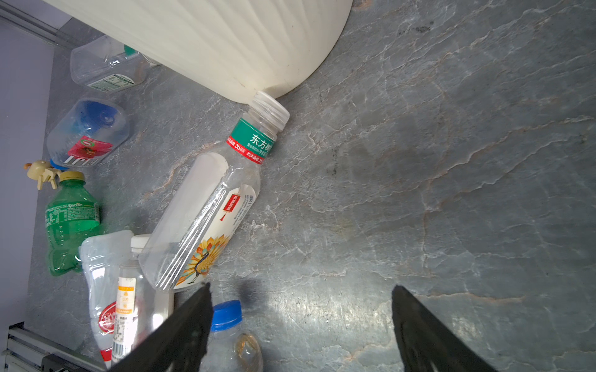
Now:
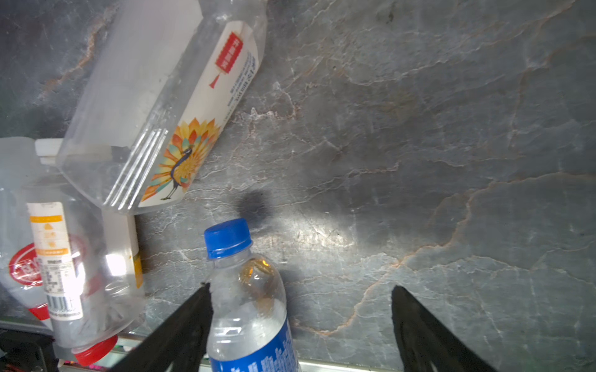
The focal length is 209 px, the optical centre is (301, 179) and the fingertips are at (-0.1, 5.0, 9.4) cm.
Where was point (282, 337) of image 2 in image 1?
out of view
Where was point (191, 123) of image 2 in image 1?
[208, 240]
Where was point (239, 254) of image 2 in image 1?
[231, 329]
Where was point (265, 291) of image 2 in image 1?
[252, 364]
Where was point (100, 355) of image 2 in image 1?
out of view
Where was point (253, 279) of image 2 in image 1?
[244, 352]
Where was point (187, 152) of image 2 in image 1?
[205, 255]
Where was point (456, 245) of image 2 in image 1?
[395, 347]
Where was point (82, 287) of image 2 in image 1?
[133, 339]
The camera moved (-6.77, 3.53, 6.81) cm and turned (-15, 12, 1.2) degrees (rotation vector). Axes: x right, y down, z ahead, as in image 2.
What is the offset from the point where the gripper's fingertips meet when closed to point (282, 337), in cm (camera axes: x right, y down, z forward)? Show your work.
Same point in image 1: out of view, so can't triangulate
Depth by eye ≈ 14.1 cm
Right of the camera ≈ -1.3 cm
Down from the camera ≈ 10.1 cm
From the fingertips = (right, down, depth) − fingertips = (-1.3, 10.1, 14.1) − (-0.1, 5.0, 9.4) = (-1.2, 5.1, 4.7) cm
Is that point where the fingertips would close? no
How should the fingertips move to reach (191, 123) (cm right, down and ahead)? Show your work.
Same point in image 1: (208, 240)
Lens distortion: small, but non-square pixels can throw off triangulation
Depth by eye ≈ 11.7 cm
Right of the camera ≈ -6.2 cm
Down from the camera ≈ -2.9 cm
From the fingertips = (right, down, depth) − fingertips = (-6.2, -2.9, 11.7) − (-0.1, 5.0, 9.4) = (-6.1, -7.9, 2.3) cm
Is that point where the fingertips would close? no
